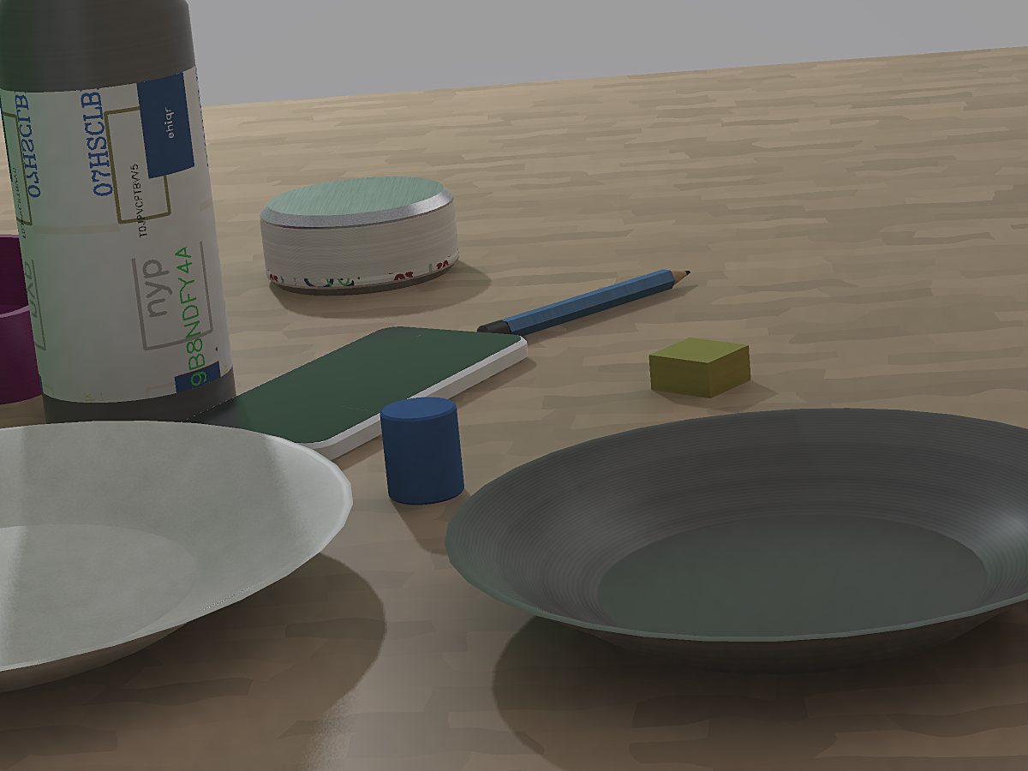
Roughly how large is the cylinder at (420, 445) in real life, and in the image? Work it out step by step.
Actual span ≈ 3.5 cm
Edge pixels: (416, 397), (427, 504)
Span in pixels = √((427 − 416)² + (504 − 397)²) = 108 px
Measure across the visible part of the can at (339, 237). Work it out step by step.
Actual span ≈ 8.3 cm
Edge pixels: (263, 245), (455, 226)
Span in pixels = √((455 − 263)² + (245 − 226)²) = 193 px
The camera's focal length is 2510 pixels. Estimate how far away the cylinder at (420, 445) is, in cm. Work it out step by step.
Distance = focal length × actual span / span in pixels = 2510 × 3.5 / 108 = 81.3 cm
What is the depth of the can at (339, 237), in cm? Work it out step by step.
Distance = focal length × actual span / span in pixels = 2510 × 8.3 / 193 = 107.9 cm
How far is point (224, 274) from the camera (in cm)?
112.4
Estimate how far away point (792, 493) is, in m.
0.745
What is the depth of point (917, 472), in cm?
73.8
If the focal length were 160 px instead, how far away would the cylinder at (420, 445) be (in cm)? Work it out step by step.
Distance = focal length × actual span / span in pixels = 160 × 3.5 / 108 = 5.2 cm
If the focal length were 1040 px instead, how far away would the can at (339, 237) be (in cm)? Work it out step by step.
Distance = focal length × actual span / span in pixels = 1040 × 8.3 / 193 = 44.7 cm
